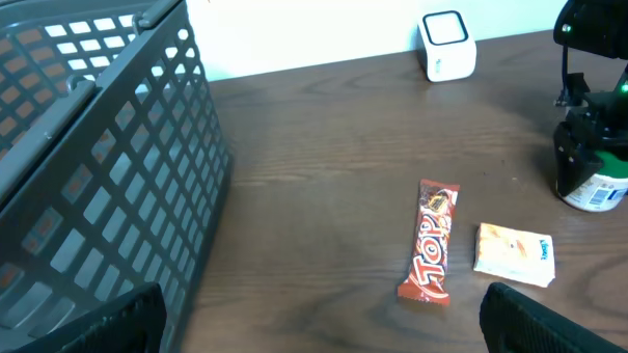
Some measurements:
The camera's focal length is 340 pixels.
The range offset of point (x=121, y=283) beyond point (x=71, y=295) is 4.9 cm.
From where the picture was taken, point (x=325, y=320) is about 36.9 cm away.
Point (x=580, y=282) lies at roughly 34.9 cm from the camera.
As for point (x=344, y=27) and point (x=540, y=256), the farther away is point (x=344, y=27).
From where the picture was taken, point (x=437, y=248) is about 38.3 cm away.
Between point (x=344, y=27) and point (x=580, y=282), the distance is 59.8 cm.
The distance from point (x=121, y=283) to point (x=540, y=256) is 39.9 cm.
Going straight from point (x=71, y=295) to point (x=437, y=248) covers 34.1 cm.
